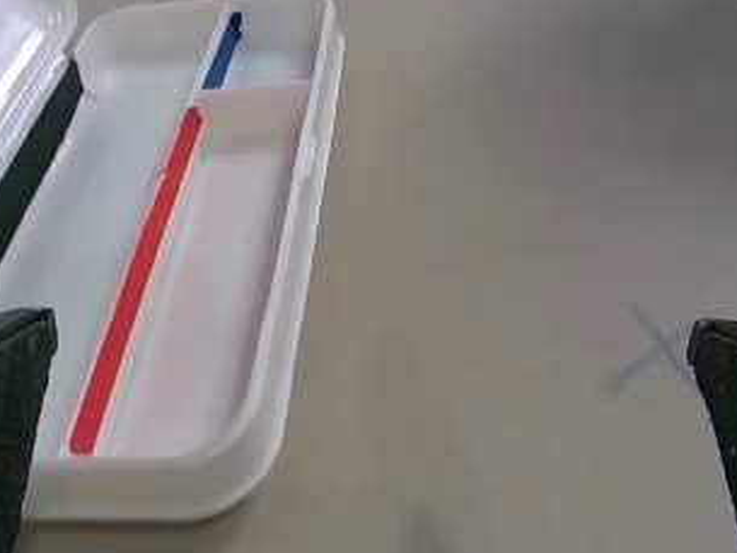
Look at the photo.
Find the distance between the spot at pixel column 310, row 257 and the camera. ~222 mm
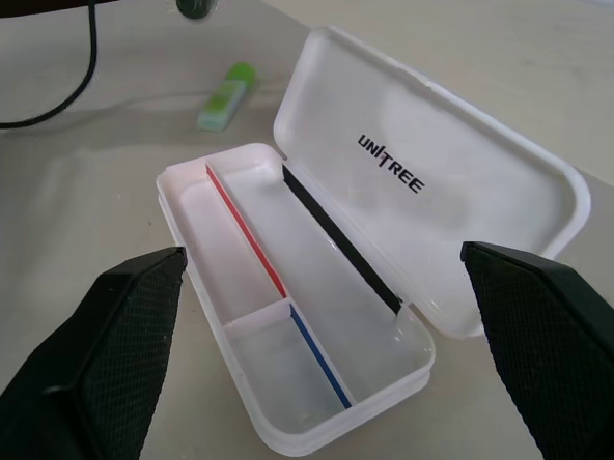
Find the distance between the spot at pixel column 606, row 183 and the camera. ~304 mm
